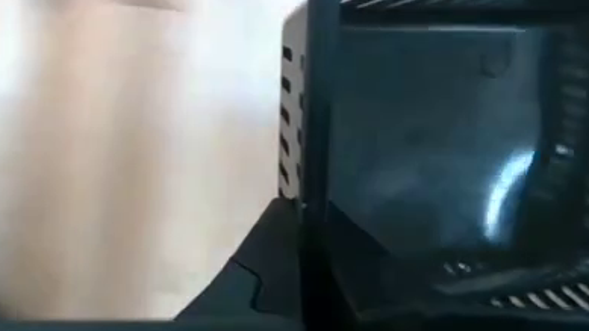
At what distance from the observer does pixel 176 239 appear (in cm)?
27.8

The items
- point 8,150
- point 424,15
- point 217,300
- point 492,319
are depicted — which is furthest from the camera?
point 8,150

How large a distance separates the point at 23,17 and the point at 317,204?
24.5 centimetres

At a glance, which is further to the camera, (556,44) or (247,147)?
(247,147)

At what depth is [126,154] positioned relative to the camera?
27.1 cm

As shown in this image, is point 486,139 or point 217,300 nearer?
point 217,300

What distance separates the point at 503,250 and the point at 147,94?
0.193m

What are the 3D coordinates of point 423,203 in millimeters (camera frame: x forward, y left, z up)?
(185, -46, -13)

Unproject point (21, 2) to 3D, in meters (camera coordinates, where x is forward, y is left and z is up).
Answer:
(0.257, 0.155, 0.093)

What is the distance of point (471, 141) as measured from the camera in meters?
0.186

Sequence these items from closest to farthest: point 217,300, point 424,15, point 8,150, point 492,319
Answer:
point 492,319 < point 217,300 < point 424,15 < point 8,150

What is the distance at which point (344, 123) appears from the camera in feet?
0.564

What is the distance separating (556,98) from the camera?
190 mm

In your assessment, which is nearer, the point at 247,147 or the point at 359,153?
the point at 359,153

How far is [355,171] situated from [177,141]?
0.442 ft

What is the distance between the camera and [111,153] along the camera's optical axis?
27.0 centimetres

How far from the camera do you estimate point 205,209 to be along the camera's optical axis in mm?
281

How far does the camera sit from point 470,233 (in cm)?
19.0

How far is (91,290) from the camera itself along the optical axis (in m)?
0.270

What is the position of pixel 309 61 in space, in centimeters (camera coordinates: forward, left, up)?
(8.9, -0.3, 1.9)

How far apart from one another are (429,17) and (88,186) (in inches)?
7.84

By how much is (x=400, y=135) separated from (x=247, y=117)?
0.125 metres
